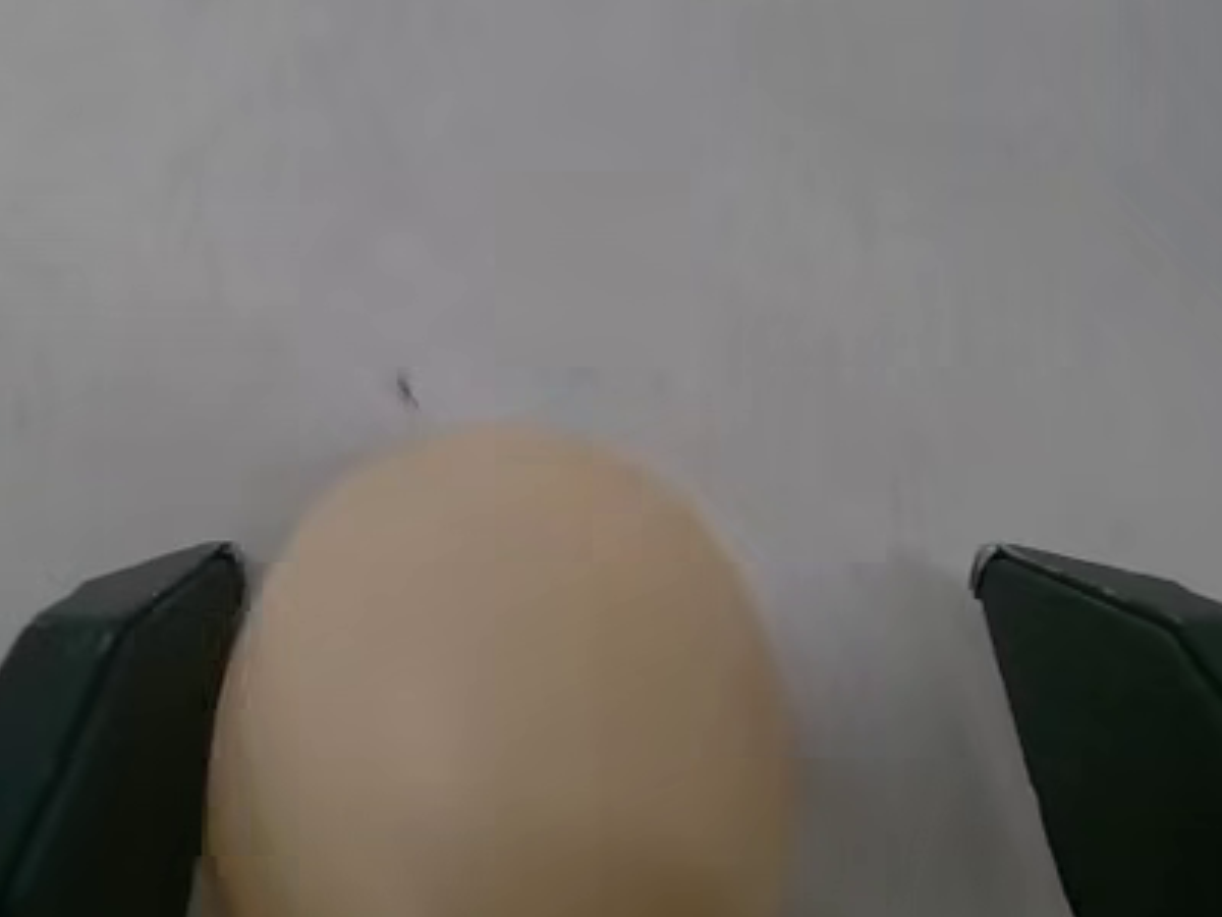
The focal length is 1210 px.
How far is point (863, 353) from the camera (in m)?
0.12
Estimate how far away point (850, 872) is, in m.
0.10
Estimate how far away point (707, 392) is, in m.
0.12
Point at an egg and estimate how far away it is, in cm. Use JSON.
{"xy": [499, 765], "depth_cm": 7.4}
